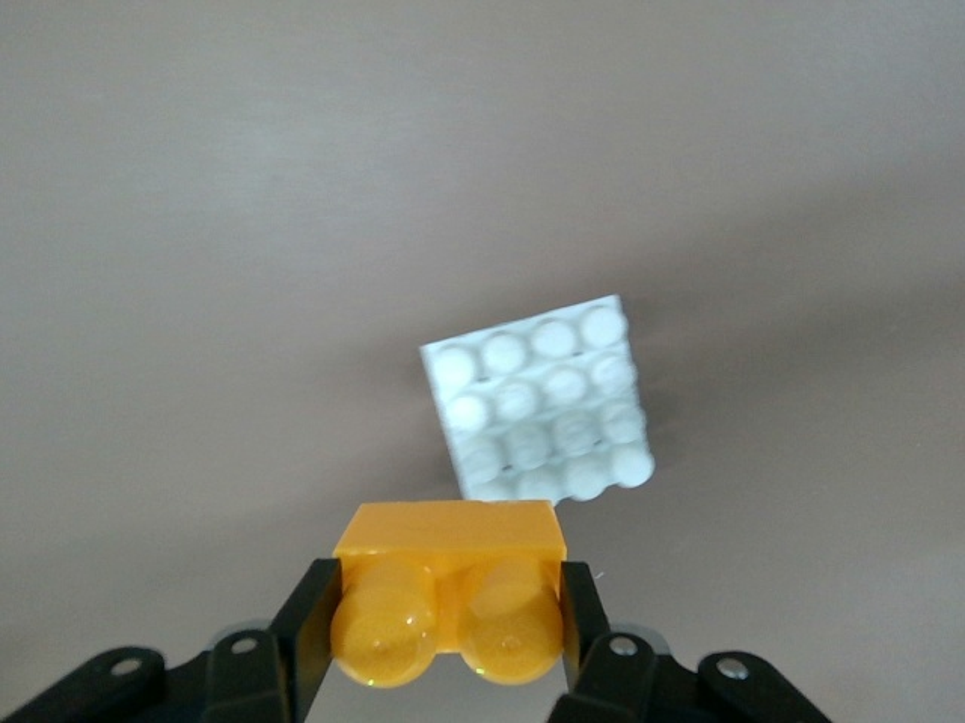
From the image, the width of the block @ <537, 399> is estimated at 12.6 cm.
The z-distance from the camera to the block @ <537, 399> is 36.9 cm.
